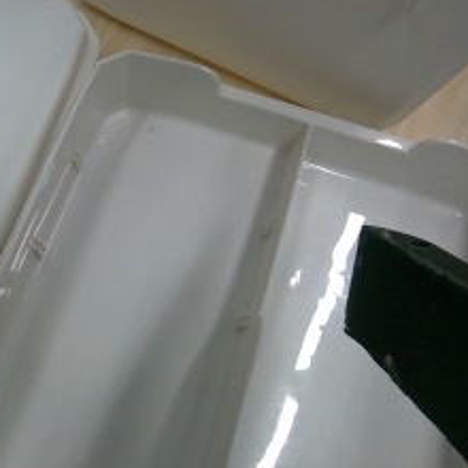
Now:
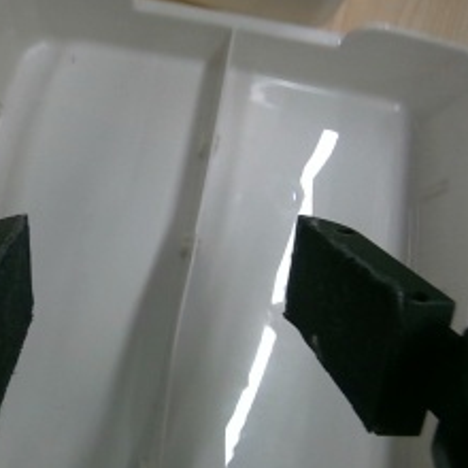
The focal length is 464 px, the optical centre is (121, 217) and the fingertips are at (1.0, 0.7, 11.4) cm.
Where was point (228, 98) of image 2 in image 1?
[295, 185]
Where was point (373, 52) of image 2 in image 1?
[439, 162]
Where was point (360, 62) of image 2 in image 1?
[425, 169]
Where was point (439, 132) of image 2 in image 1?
out of view
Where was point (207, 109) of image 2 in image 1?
[274, 193]
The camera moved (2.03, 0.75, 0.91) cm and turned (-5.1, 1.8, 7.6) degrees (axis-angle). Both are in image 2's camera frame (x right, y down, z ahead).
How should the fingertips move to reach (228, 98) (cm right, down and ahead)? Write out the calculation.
Same point in image 1: (295, 185)
Lens distortion: small
Corrected for the turn = (295, 185) rotated by (5.1, -1.8, -7.6) degrees = (272, 122)
Disparity in x = 272 − 228 = 44 px
Pixels from centre = 272 − 121 = 151 px
Depth = (focal length × move right − pixels from centre × move ahead) ÷ disparity = (464 × 2.03 − 151 × 0.91) ÷ 44 = (941.92 − 137.41) ÷ 44 = 804.51 ÷ 44 = 18.3 cm
Right of the camera = (x − centre x) × depth ÷ focal length = (228 − 121) × 18.3 ÷ 464 = 4.2 cm
Down from the camera = (y − centre y) × depth ÷ focal length = (98 − 217) × 18.3 ÷ 464 = -4.7 cm
Offset = (right, down, depth) − fingertips = (4.2, -4.7, 18.3) − (1.0, 0.7, 11.4) = (3.2, -5.4, 6.9) cm
Between the fingers? no
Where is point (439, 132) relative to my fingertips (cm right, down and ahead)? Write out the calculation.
Same point in image 1: out of view, so can't triangulate
Depth by eye ≈ 17.4 cm
Right of the camera ≈ 12.1 cm
Down from the camera ≈ -3.2 cm
Offset = (right, down, depth) − fingertips = (12.1, -3.2, 17.4) − (1.0, 0.7, 11.4) = (11.1, -3.9, 6.0) cm
Between the fingers? no
